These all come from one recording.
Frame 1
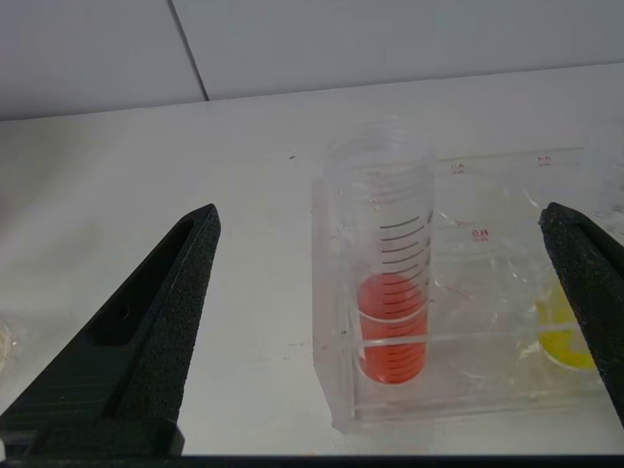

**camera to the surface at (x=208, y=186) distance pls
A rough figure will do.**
29 centimetres

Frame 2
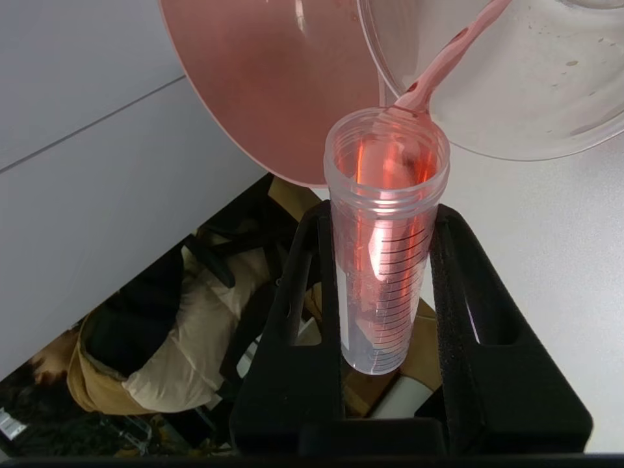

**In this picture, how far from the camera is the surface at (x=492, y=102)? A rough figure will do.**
22 centimetres

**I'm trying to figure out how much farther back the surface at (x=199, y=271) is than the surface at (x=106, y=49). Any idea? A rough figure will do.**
78 centimetres

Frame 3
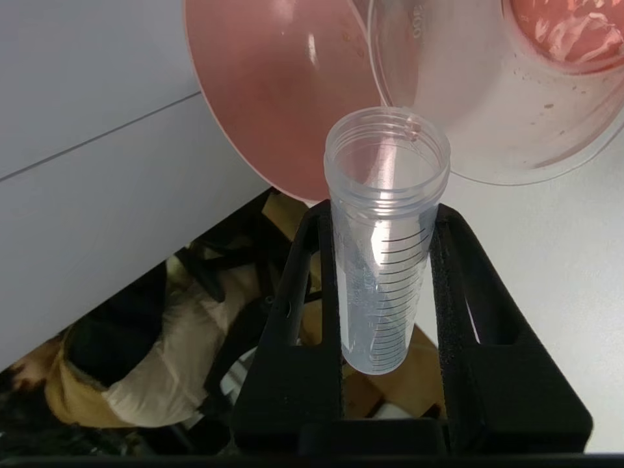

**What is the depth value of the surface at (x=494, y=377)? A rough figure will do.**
7 centimetres

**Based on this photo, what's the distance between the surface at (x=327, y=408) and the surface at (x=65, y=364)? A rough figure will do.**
107 centimetres

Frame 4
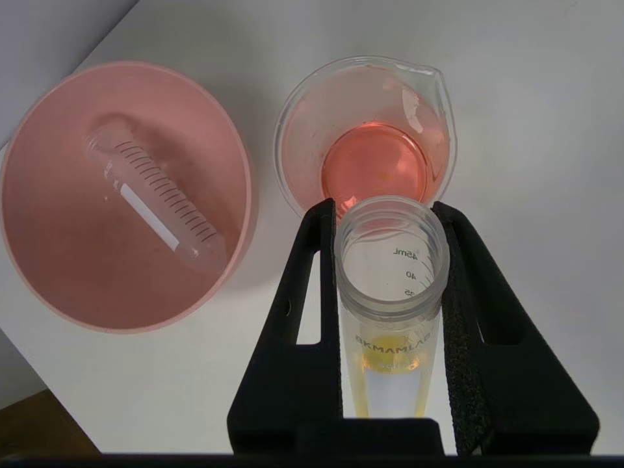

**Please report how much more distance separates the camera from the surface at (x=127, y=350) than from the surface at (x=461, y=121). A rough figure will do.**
5 centimetres

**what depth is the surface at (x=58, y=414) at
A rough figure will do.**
129 centimetres

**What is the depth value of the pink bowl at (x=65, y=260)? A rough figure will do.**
27 centimetres

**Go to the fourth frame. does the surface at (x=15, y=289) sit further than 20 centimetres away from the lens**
yes

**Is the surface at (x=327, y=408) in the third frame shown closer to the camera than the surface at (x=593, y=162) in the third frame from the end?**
yes

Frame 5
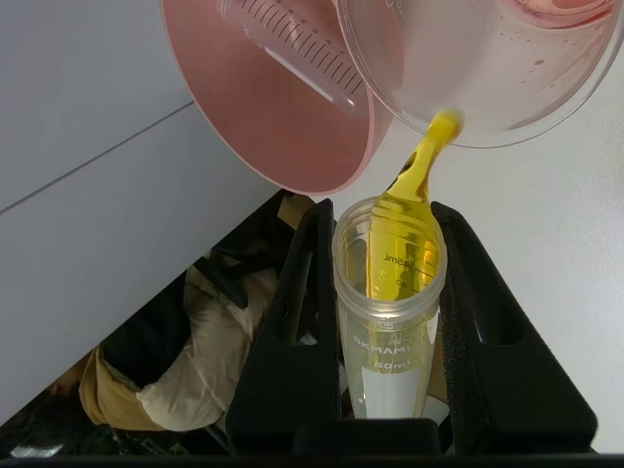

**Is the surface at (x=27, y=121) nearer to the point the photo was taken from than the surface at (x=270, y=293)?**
yes

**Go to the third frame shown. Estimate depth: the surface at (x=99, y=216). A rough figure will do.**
49 centimetres

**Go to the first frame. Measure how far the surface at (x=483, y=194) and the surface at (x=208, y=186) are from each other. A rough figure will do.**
18 centimetres

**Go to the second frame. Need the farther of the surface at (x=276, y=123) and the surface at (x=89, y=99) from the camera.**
the surface at (x=89, y=99)

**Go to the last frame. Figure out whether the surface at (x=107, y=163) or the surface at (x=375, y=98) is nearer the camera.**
the surface at (x=375, y=98)

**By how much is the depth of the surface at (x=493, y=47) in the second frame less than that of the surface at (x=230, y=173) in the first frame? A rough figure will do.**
10 centimetres

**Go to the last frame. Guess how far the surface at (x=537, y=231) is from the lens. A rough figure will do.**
26 centimetres

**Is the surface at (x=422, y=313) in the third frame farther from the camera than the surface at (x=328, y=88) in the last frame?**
yes

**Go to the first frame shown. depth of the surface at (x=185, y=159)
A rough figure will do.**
32 centimetres

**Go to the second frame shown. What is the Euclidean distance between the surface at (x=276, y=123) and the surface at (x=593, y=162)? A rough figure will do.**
18 centimetres

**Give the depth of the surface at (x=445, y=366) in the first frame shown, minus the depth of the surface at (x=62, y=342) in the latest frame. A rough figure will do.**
-39 centimetres

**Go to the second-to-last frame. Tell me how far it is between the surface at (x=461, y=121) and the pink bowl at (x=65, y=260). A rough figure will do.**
27 centimetres

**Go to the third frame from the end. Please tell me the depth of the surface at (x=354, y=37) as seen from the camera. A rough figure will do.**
26 centimetres

